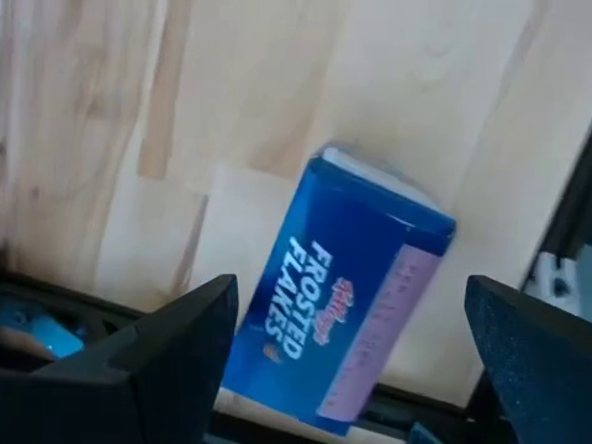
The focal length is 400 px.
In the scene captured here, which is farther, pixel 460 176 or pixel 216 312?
pixel 460 176

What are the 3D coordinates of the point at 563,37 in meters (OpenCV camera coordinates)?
(0.128, -0.088, 0.183)

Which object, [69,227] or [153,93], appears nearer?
[153,93]

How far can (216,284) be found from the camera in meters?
0.097

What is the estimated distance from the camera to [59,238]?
0.789 feet

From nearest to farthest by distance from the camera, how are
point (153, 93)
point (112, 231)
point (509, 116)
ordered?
point (509, 116)
point (153, 93)
point (112, 231)

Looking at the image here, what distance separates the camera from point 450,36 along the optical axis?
189 mm

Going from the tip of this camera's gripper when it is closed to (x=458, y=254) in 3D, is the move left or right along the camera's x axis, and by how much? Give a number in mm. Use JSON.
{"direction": "right", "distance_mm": 71}

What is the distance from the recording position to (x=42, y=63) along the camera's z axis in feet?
0.717

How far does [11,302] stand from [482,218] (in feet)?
0.858

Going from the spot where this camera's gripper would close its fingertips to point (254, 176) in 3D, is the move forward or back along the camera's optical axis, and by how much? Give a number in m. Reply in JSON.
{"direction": "forward", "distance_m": 0.109}

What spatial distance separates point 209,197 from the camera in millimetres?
223

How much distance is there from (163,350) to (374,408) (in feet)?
0.604

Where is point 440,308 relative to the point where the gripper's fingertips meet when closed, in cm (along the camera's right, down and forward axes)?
(6.5, 2.9, 11.2)

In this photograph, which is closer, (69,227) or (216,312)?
(216,312)

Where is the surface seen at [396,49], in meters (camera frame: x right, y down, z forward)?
(0.050, -0.085, 0.194)

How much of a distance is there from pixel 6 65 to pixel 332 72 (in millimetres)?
173

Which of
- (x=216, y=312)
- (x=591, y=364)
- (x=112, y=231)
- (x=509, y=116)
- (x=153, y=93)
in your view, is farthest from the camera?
(x=112, y=231)

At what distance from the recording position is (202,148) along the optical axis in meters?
0.218

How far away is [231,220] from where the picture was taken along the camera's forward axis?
0.737 ft

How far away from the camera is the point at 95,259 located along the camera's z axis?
241mm

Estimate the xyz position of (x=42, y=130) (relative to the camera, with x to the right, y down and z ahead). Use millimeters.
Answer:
(-139, -50, 227)

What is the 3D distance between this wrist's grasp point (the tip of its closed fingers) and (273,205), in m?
0.118

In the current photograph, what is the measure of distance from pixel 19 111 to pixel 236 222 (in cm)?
13.2

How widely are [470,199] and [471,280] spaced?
0.114 meters

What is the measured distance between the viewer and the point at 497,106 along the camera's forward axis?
193 millimetres

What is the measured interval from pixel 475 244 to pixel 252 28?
0.161 meters
